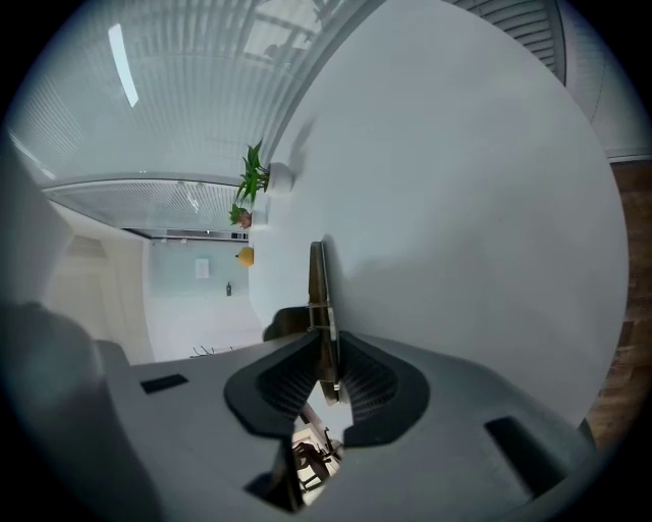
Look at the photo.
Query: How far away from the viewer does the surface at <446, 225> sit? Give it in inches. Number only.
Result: 2.8
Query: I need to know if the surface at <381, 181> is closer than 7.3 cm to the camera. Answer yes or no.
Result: No
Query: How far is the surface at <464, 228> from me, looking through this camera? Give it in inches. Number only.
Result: 2.5
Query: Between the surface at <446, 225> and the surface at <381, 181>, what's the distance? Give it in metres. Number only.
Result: 0.059
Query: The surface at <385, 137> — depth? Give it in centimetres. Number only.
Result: 9.9
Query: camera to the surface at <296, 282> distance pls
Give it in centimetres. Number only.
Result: 24.1
